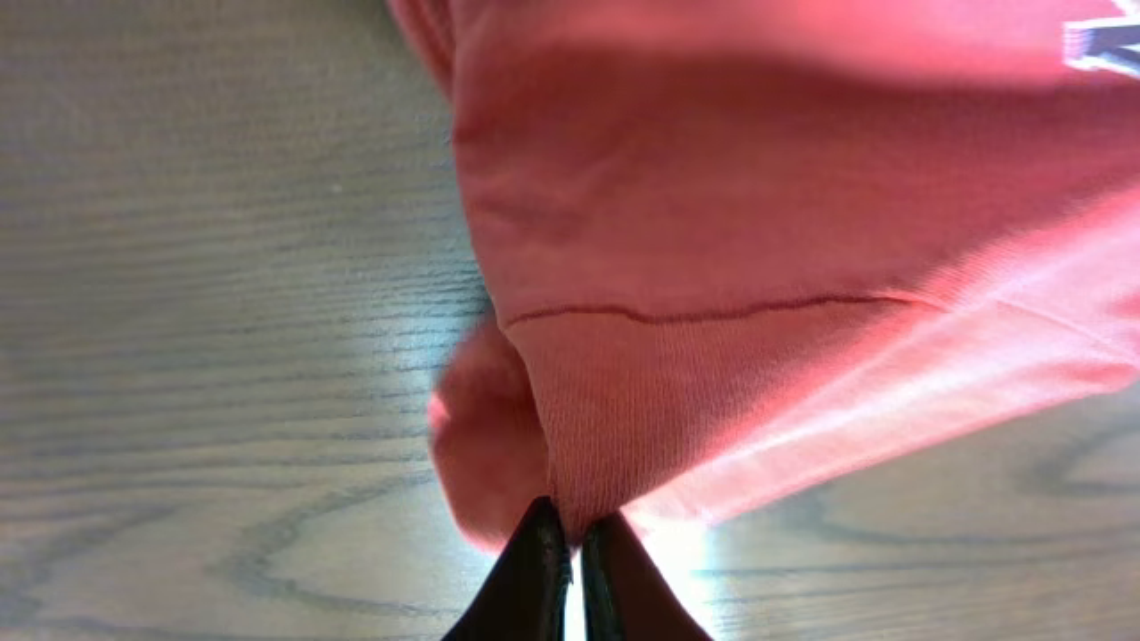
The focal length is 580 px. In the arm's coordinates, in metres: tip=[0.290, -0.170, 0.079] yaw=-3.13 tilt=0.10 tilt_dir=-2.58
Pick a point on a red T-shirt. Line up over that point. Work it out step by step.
Red T-shirt: pixel (766, 267)
Going straight down, the gripper lands at: (545, 317)
Gap right in the picture ≈ 0.063 m
Gap up in the picture ≈ 0.017 m
Picture right, in the arm's axes = (cos(yaw), sin(yaw)) = (cos(-3.13), sin(-3.13)) = (-1.000, -0.012)
Picture up, in the arm's axes = (-sin(yaw), cos(yaw)) = (0.012, -1.000)
Move = gap right * picture right + gap up * picture up = 0.063 * (-1.000, -0.012) + 0.017 * (0.012, -1.000) = (-0.063, -0.018) m
Target = tip + move = (0.290, -0.170) + (-0.063, -0.018) = (0.227, -0.188) m
Length of the move = sqrt((-0.063)^2 + (-0.018)^2) = 0.066 m
Already lined up (within 0.02 m)? 0.066 >= 0.02, so no
